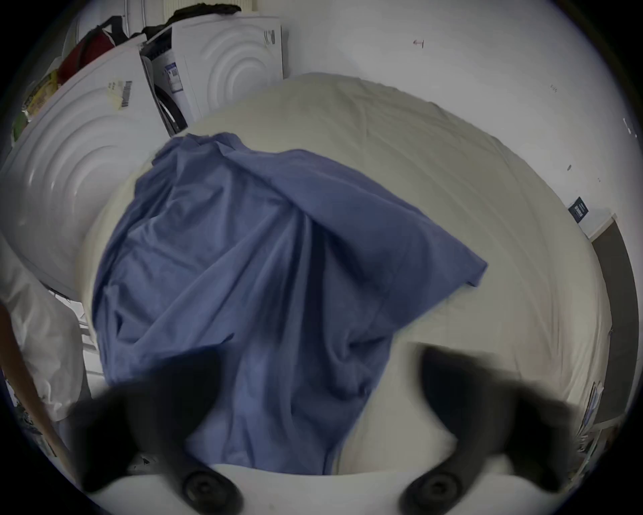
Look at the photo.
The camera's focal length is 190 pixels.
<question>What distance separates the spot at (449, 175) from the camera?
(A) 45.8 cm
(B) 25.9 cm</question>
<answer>B</answer>
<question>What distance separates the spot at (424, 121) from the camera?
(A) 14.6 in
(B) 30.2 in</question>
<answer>A</answer>
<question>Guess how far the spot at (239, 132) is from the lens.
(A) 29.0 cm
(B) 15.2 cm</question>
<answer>A</answer>
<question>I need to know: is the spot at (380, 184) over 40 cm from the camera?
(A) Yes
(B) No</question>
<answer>B</answer>
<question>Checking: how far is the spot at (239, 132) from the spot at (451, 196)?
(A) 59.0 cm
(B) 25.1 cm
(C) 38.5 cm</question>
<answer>C</answer>
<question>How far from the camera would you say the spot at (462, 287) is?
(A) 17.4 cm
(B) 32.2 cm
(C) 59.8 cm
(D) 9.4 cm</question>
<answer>A</answer>
